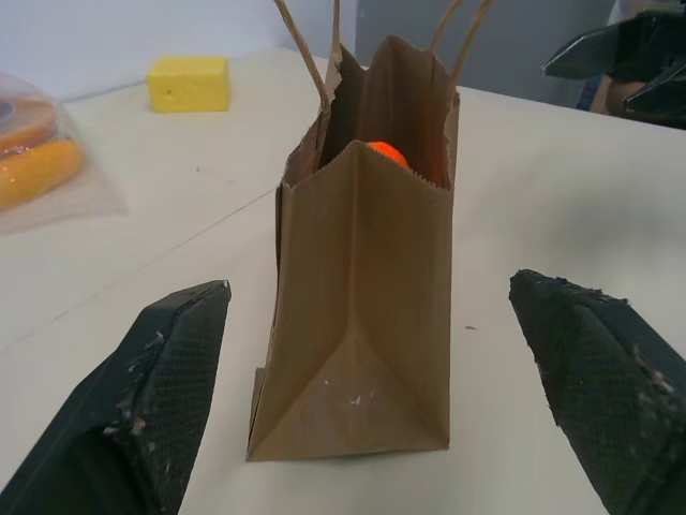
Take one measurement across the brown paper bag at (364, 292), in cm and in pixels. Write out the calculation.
True span ≈ 21.1 cm
Opposite edges: (354, 453), (380, 47)
Span in the image = √((380 − 354)² + (453 − 47)²) = 407 px
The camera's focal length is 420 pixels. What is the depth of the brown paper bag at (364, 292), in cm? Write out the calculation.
Depth = focal length × true span / span in the image = 420 × 21.1 / 407 = 21.8 cm
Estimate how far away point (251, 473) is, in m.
0.199
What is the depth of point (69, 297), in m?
0.292
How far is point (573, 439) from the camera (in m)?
0.077
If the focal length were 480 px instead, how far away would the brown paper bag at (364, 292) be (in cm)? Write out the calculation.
Depth = focal length × true span / span in the image = 480 × 21.1 / 407 = 24.9 cm
